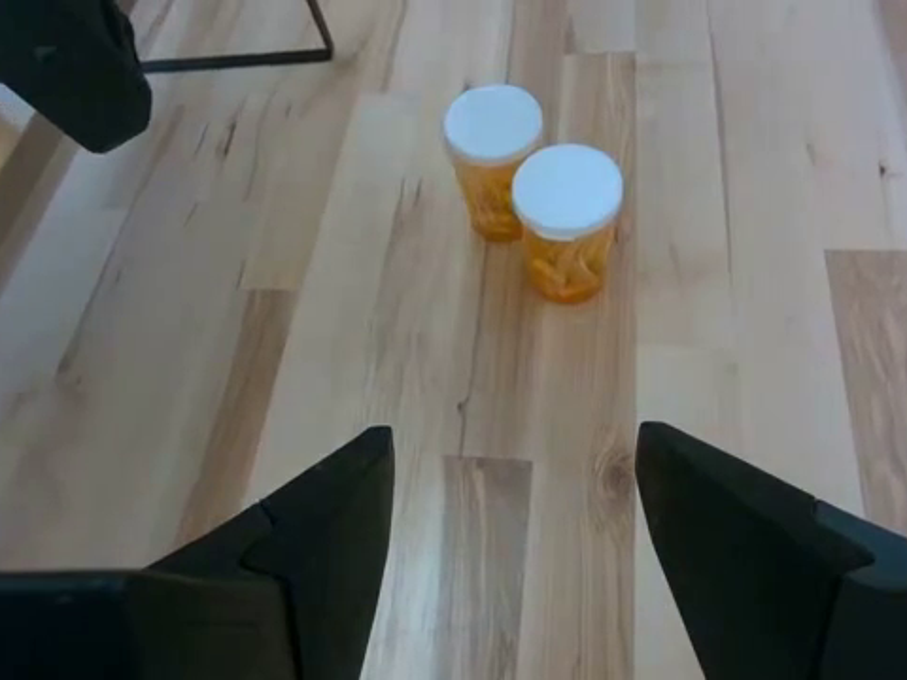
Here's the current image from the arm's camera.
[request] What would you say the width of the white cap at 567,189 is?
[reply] 4.4 cm
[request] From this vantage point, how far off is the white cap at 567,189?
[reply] 25.2 cm
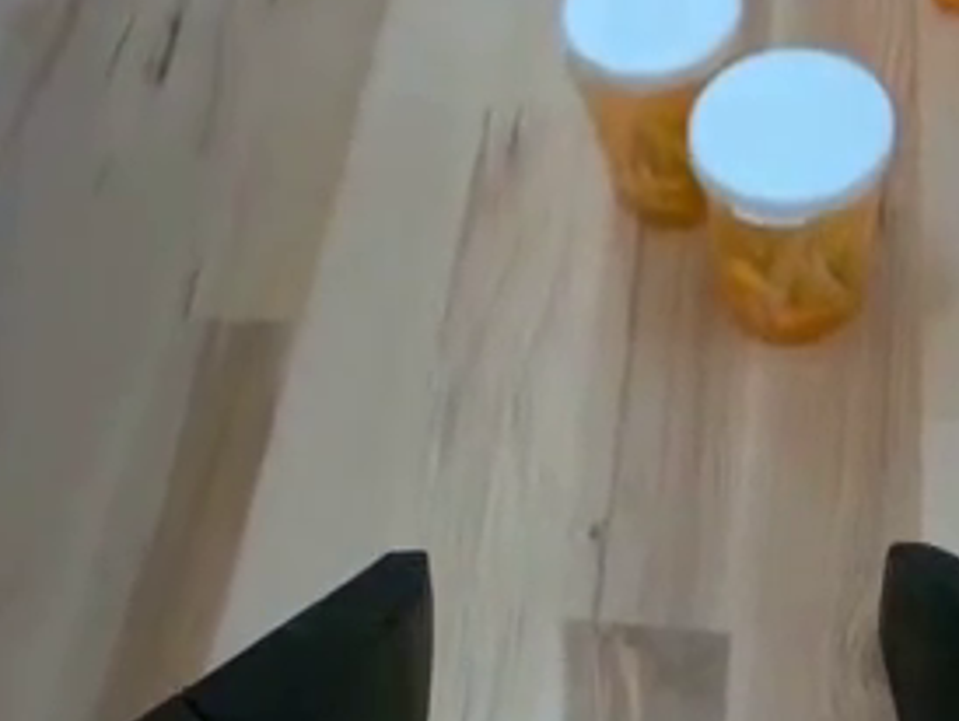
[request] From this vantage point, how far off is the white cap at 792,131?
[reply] 25.2 cm
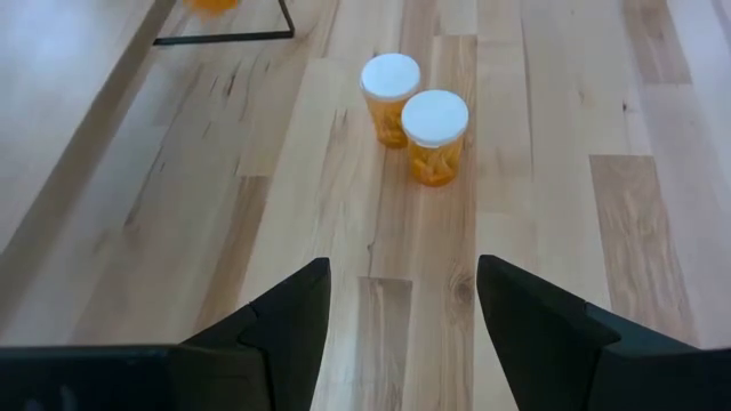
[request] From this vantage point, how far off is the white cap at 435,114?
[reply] 25.3 cm
